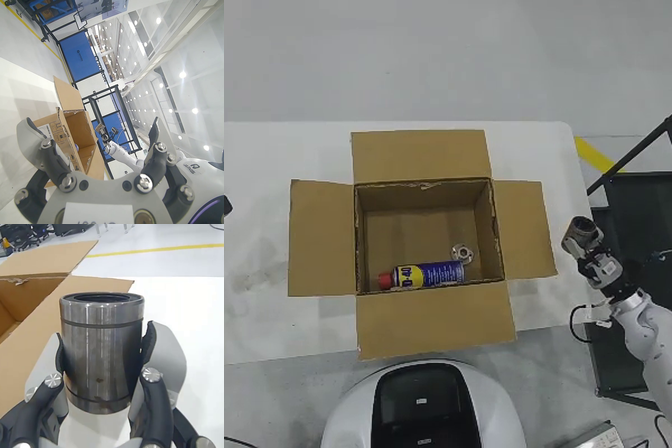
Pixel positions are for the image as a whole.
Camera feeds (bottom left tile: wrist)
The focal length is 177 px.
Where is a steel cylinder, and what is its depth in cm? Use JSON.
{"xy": [101, 346], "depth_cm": 9.6}
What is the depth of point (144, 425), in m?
0.072
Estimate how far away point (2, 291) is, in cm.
46.3
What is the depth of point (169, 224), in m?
2.711
